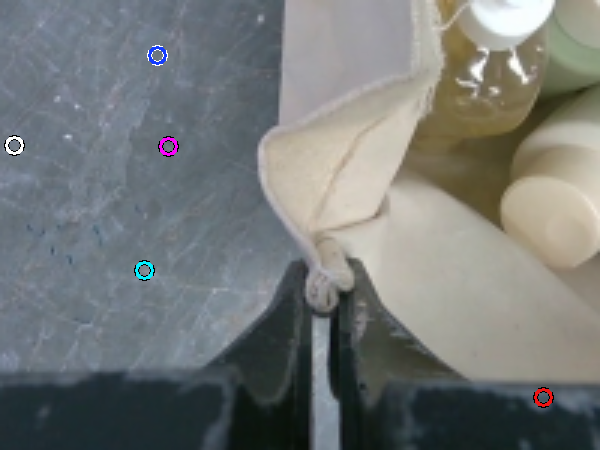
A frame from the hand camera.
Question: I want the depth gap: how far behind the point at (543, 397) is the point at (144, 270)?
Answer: Something like 33.9 centimeters.

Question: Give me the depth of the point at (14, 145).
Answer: It's 36.9 centimeters away.

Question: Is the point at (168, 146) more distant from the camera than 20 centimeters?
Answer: yes

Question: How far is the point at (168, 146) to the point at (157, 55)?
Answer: My estimate is 6.2 centimeters.

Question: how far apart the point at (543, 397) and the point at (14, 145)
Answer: Somewhere around 40.1 centimeters.

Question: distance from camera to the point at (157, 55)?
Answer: 35.7 centimeters or so.

